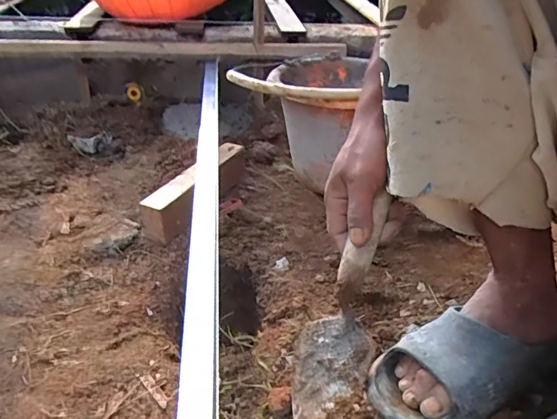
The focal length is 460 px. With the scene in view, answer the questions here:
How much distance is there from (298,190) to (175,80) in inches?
18.70

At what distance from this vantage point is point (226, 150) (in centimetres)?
83.5

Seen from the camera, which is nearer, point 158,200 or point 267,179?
point 158,200

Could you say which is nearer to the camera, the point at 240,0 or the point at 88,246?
the point at 88,246

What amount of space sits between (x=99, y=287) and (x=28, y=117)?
60.8cm

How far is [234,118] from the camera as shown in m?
1.14

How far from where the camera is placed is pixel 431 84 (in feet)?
1.26

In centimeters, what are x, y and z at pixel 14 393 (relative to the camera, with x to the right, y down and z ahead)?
(-28.7, 20.0, 49.3)

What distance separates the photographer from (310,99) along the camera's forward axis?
2.254 feet

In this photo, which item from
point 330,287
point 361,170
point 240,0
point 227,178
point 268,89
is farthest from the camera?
point 240,0

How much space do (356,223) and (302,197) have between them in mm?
392

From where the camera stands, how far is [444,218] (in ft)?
1.55

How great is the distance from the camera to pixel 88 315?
0.60 meters

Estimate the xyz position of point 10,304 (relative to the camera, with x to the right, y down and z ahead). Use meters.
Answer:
(-0.341, 0.122, 0.586)

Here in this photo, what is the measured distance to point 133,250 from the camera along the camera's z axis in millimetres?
689

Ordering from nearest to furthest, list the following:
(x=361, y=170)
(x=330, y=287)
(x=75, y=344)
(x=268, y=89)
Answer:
(x=361, y=170) → (x=75, y=344) → (x=330, y=287) → (x=268, y=89)

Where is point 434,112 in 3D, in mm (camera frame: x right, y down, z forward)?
(133, -82, 393)

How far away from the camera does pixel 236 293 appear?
670 millimetres

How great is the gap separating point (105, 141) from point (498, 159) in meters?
0.77

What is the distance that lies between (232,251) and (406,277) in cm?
25.8

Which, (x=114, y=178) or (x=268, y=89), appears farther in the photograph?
(x=114, y=178)

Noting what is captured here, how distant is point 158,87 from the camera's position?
1111 mm

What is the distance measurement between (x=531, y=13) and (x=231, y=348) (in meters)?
0.43
